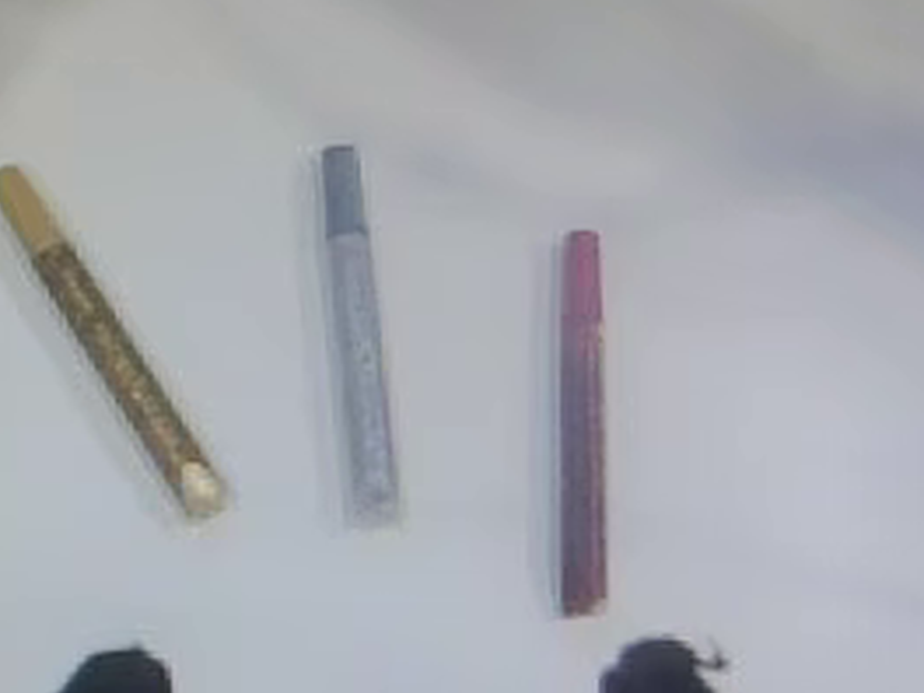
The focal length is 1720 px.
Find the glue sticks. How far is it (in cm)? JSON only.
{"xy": [355, 376], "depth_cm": 54.2}
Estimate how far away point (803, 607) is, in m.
0.544
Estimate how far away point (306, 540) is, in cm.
52.3
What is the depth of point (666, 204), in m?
0.595
